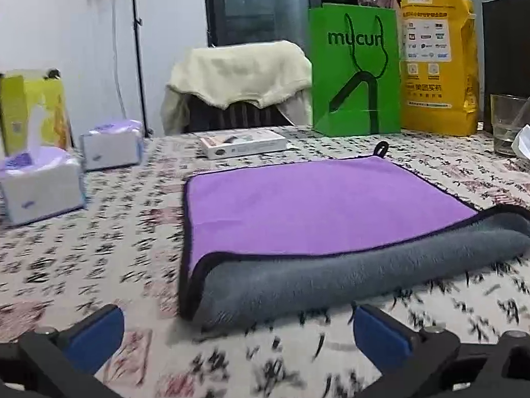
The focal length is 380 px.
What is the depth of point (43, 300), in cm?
24.3
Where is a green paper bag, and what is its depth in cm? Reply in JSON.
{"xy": [356, 52], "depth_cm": 67.0}
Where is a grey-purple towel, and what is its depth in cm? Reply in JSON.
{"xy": [276, 239], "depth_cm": 30.5}
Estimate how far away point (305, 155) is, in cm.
58.6
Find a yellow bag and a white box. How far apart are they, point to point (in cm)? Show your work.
Yellow bag: pixel (441, 66), depth ≈ 66.6 cm
White box: pixel (217, 145), depth ≈ 59.6 cm
Difference across the image ≈ 49.3 cm
Depth difference = 66.6 - 59.6 = 7.0 cm
Distance = sqrt(difference across the image^2 + depth difference^2) = sqrt(49.3^2 + 7.0^2) = 49.8 cm
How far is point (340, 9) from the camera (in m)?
0.639
